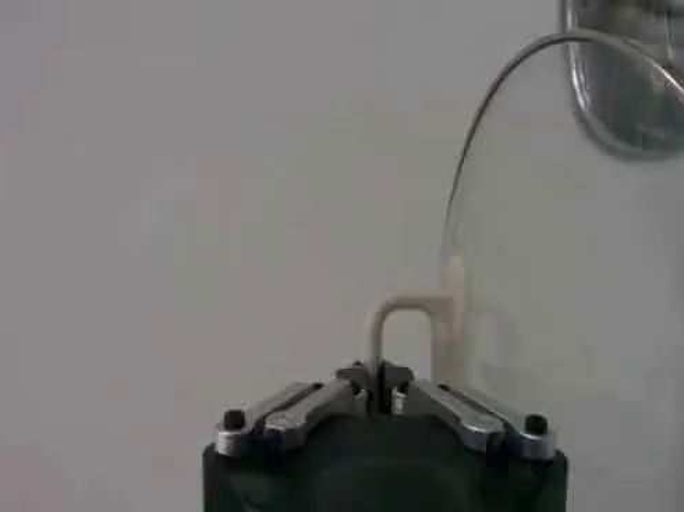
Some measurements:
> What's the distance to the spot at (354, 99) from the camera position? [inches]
Roughly 18.8 inches.
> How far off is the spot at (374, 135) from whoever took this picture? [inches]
About 18.8 inches from the camera.
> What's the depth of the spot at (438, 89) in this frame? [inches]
Around 18.6 inches.
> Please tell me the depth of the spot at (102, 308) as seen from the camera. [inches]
Looks like 20.3 inches.
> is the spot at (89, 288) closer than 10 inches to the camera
No.
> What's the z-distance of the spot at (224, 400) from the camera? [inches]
The spot at (224, 400) sits about 20.0 inches away.
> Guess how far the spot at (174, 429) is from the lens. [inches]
The camera is 20.3 inches from the spot at (174, 429).
